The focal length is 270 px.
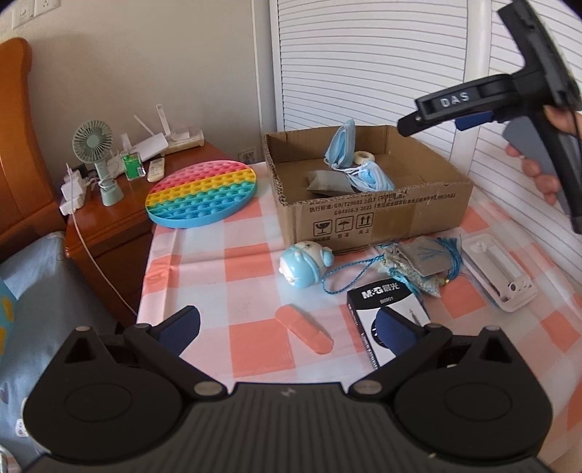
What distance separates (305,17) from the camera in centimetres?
63.8

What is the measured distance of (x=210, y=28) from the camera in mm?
693

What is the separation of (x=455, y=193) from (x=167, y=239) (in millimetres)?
390

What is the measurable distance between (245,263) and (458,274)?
10.13 inches

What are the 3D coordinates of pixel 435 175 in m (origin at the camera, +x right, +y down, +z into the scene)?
(0.232, -0.107, 0.367)

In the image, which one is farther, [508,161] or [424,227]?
[508,161]

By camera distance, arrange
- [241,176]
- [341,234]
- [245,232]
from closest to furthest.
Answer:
1. [341,234]
2. [245,232]
3. [241,176]

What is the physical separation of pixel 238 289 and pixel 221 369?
94 mm

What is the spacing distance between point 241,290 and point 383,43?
655 millimetres

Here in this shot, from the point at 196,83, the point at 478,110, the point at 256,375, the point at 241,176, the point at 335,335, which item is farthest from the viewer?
the point at 196,83

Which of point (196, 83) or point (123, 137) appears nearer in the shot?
point (123, 137)

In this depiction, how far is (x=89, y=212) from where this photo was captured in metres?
0.541

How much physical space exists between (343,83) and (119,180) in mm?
705

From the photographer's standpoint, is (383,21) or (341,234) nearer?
(341,234)

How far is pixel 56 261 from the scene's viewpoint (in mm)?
449

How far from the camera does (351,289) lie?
0.253 metres

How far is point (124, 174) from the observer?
67.8cm

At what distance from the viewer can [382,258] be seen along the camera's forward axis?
0.889 feet

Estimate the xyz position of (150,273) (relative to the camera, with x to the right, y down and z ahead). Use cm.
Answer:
(-17.2, 3.7, 31.0)

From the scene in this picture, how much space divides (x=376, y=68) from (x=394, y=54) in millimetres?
72

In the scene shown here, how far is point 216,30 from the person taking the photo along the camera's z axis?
708mm

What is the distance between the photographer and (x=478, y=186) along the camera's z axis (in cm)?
45.8

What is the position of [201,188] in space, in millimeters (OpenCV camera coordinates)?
(-143, -93, 432)
